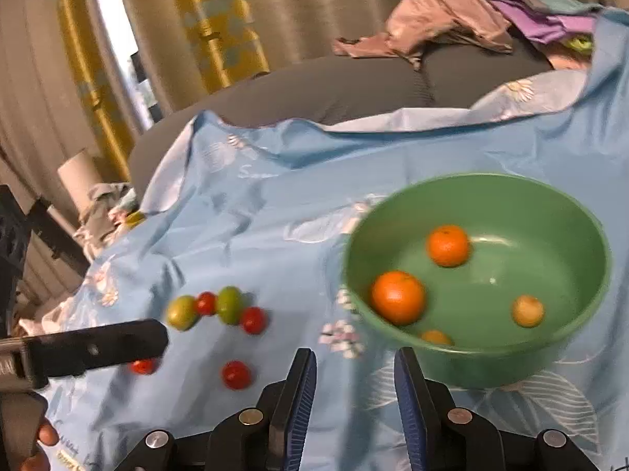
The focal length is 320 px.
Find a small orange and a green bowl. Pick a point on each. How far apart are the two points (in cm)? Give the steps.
Small orange: at (398, 294), depth ≈ 25.7 cm
Green bowl: at (536, 243), depth ≈ 27.2 cm
Offset across the image ≈ 14.6 cm
Depth offset = 27.2 - 25.7 = 1.5 cm
Total distance = √(offset across the image² + depth offset²) = √(14.6² + 1.5²) = 14.7 cm
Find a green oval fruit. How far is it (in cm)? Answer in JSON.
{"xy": [228, 301], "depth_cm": 32.0}
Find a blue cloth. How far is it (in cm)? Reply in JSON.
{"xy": [262, 208], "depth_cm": 50.3}
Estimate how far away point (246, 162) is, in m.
0.621
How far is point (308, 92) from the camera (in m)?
0.570
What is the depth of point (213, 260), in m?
0.404
